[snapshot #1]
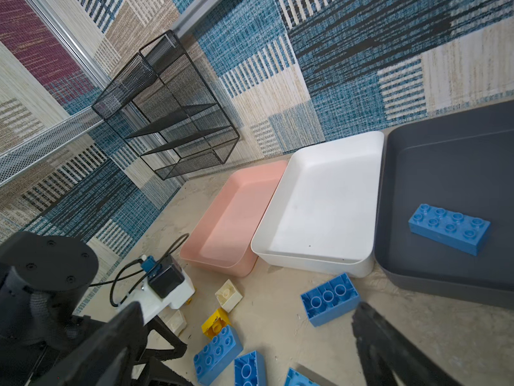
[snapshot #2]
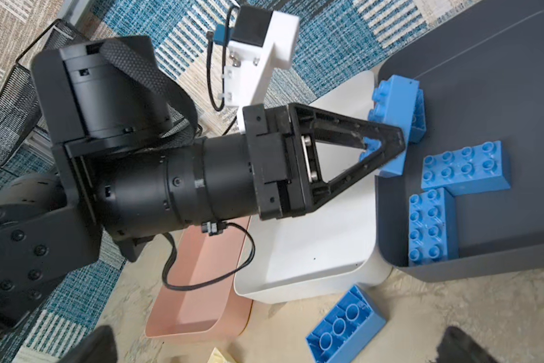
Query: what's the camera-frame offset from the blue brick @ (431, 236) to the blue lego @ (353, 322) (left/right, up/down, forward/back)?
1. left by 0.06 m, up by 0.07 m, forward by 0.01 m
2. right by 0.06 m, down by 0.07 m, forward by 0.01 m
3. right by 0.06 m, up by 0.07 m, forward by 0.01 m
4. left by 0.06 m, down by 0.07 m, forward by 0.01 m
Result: 4
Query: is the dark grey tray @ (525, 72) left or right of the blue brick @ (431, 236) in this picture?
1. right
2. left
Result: 1
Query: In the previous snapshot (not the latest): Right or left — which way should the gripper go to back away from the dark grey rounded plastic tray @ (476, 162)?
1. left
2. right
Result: 1
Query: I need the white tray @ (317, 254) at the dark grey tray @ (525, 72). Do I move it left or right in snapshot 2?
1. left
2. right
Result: 2
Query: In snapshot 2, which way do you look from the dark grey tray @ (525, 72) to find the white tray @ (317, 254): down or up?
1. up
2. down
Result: 2
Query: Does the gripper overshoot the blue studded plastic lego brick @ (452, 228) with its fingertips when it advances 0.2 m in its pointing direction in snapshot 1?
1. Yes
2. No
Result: 1
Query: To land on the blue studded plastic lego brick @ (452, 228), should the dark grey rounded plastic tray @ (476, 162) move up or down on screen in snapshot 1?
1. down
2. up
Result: 1
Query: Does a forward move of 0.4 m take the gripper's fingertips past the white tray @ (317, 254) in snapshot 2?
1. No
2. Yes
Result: 2
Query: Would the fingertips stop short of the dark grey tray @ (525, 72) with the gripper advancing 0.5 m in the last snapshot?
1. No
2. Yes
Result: 1
